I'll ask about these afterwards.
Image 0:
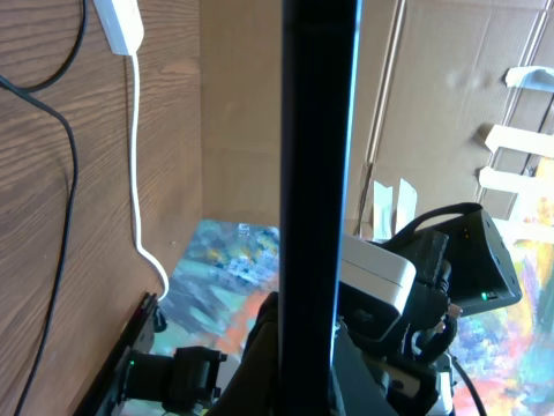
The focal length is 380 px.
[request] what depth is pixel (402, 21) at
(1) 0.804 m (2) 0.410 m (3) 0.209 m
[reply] 1
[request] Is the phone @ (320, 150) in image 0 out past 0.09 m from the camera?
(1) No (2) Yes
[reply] 1
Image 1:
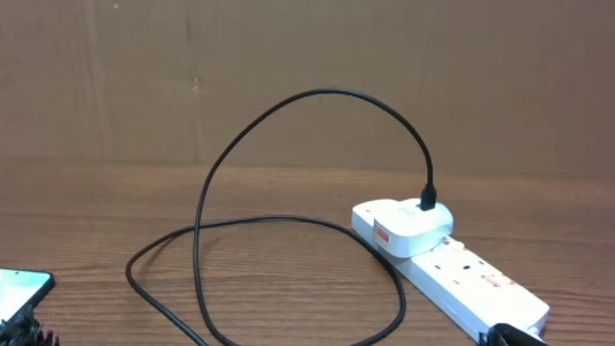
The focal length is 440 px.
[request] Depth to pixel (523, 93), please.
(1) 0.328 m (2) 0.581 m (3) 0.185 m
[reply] 2
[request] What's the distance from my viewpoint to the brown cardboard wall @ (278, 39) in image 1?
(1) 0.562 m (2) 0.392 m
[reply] 1
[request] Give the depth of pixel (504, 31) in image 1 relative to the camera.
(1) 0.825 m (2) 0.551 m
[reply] 2
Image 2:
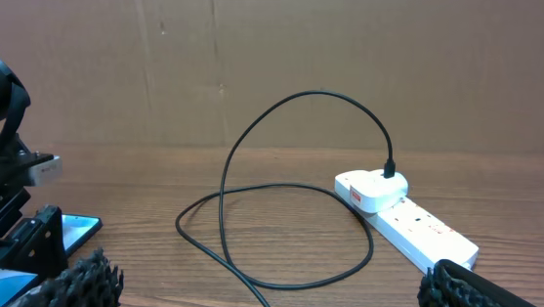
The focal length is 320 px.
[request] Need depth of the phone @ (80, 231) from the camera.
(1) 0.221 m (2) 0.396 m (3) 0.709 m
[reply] 2
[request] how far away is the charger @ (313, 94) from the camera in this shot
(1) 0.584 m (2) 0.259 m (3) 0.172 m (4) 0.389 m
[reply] 1
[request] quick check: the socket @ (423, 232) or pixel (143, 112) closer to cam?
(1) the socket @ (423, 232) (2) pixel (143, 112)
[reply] 1
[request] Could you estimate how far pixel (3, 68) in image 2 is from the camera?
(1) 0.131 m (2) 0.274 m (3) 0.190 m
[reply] 2
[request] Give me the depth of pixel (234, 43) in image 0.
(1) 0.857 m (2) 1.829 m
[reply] 1
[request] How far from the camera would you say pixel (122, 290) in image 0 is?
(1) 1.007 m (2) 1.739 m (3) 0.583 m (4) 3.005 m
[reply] 3
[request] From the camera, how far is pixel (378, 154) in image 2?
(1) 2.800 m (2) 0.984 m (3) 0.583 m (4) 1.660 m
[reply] 3
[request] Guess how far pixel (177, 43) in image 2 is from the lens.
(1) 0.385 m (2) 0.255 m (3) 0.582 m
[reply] 3
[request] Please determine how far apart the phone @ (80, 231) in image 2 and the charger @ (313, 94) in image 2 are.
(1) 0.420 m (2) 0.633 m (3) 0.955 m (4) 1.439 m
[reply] 1
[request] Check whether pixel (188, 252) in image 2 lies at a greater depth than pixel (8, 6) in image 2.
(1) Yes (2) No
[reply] 2
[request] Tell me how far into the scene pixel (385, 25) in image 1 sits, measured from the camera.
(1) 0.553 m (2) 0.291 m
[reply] 1
